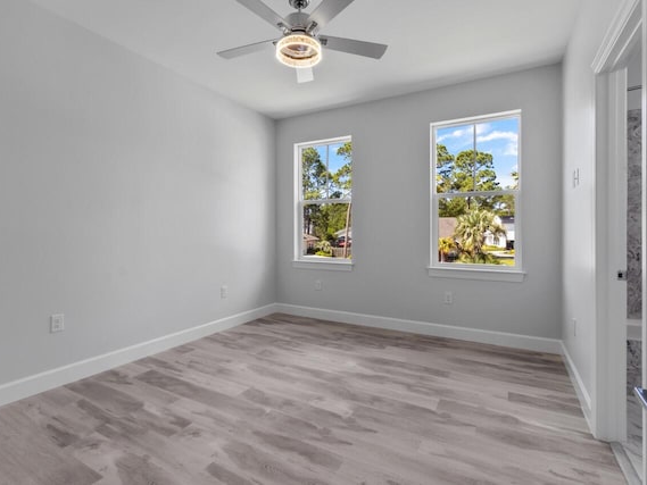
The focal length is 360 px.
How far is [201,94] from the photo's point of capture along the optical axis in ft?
12.1

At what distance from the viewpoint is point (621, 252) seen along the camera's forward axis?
6.21ft

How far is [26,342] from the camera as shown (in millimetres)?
2343

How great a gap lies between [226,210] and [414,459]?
10.3 feet

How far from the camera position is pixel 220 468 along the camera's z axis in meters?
1.67

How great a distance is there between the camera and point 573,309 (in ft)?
8.82

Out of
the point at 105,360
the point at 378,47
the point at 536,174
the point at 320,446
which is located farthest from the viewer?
the point at 536,174

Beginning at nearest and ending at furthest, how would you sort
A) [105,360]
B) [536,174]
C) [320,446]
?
1. [320,446]
2. [105,360]
3. [536,174]

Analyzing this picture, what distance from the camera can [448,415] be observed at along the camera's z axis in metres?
2.18

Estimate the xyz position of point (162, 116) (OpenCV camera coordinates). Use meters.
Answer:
(-1.51, -1.18, 3.26)

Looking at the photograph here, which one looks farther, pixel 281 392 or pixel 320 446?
pixel 281 392

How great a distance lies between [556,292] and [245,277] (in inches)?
128

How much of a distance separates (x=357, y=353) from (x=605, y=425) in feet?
5.83

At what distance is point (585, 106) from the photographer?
7.42ft

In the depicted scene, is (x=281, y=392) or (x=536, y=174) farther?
(x=536, y=174)

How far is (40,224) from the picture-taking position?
240 cm

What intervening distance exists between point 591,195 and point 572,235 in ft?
2.56

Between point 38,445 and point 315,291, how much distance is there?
3129 millimetres

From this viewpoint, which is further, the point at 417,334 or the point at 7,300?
the point at 417,334

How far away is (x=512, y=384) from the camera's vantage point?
2.64 meters

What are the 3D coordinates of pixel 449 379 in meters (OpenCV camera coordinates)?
(0.94, 1.03, 2.70)

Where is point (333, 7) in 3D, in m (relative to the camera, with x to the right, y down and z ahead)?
(0.05, -1.23, 1.86)

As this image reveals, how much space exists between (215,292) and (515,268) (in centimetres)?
312
